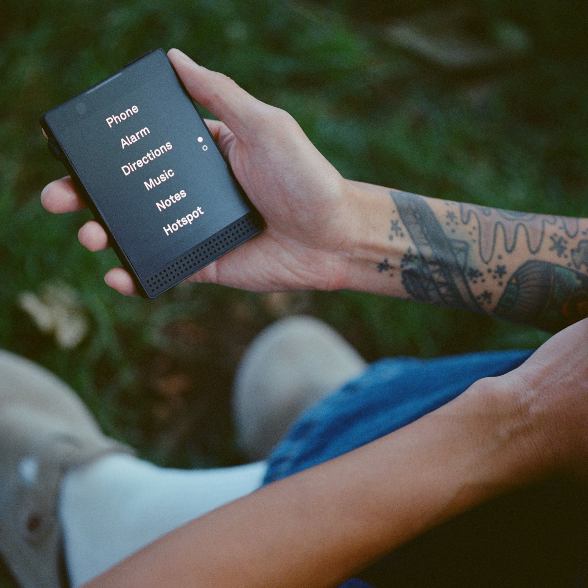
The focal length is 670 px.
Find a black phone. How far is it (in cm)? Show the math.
Position in the image: (150, 174)
Edge pixels: (99, 82), (203, 266)
Size in pixels = √((203 - 99)² + (266 - 82)²) = 211 px
Physical size ≈ 10.5 cm
Depth = focal length × physical size / size in pixels = 670 × 10.5 / 211 = 33.3 cm
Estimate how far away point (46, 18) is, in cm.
49.1
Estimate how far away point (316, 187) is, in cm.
33.1
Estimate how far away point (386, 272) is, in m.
0.360
